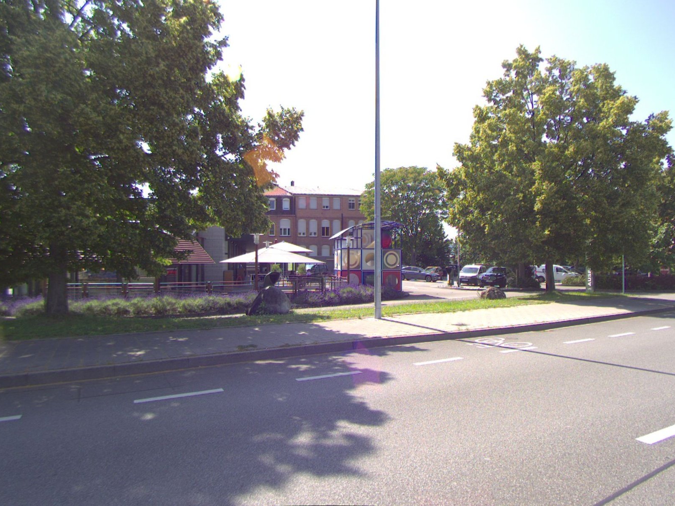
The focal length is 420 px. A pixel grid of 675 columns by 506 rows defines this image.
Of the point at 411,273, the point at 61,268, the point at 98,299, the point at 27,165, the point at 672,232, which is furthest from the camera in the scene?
the point at 411,273

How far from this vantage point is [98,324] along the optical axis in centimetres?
816

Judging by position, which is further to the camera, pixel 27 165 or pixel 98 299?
pixel 98 299

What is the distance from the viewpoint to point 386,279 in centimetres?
2559

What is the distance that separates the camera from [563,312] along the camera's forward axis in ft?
39.6

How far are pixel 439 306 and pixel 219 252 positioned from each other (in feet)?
52.4

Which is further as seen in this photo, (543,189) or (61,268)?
(543,189)

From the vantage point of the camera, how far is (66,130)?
7299 millimetres

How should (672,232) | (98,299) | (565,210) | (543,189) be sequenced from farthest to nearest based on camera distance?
(672,232), (565,210), (543,189), (98,299)

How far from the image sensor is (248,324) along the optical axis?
8815 millimetres

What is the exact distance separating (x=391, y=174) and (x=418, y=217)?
22.1 feet

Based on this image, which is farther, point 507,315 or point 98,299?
point 98,299

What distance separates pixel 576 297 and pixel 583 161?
6.04m

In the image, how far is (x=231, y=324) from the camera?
8685 millimetres

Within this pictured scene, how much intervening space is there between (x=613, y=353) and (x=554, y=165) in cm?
1114

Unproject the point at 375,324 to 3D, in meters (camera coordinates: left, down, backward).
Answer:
(-0.84, 1.52, -9.17)

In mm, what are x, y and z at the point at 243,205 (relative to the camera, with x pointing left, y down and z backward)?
(2425, -1183, -10677)

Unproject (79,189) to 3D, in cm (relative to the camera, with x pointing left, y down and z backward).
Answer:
(465, -110, -743)

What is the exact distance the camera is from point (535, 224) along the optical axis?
17112 millimetres

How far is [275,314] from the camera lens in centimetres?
1019

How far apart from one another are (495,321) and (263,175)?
6.50 m

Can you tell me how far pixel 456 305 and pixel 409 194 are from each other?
43.6 meters

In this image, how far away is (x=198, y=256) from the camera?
20935 millimetres
